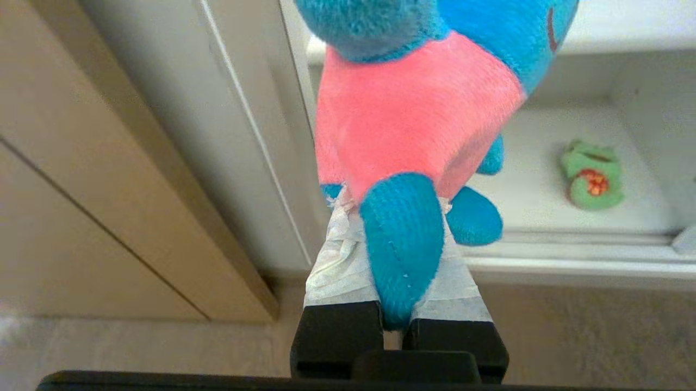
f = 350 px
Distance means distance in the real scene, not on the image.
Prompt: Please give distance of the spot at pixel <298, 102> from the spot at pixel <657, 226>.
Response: 818 mm

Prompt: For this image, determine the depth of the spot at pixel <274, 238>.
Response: 724 mm

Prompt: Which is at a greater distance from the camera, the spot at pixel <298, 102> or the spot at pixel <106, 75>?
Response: the spot at pixel <298, 102>

